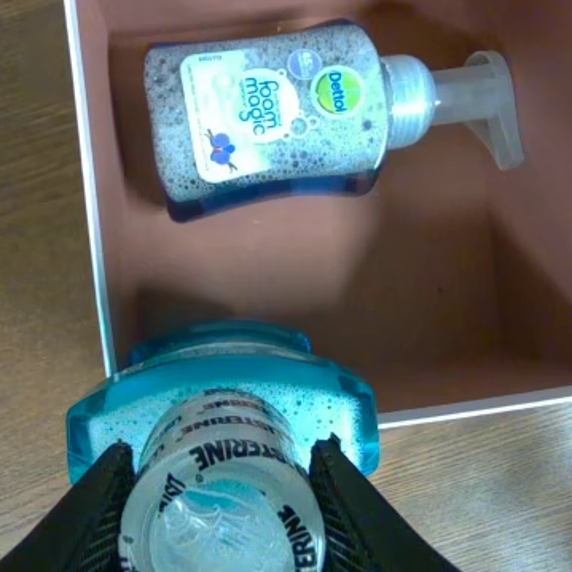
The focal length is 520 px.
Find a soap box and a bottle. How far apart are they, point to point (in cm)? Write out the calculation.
Soap box: at (454, 279), depth ≈ 27.0 cm
Bottle: at (284, 110), depth ≈ 22.3 cm
Gap in the image plane ≈ 11.9 cm
Depth gap = 27.0 - 22.3 = 4.7 cm
Straight-line distance = √(gap in the image plane² + depth gap²) = √(11.9² + 4.7²) = 12.8 cm
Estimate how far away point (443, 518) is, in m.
0.274
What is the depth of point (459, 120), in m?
0.249
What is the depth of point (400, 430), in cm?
27.3
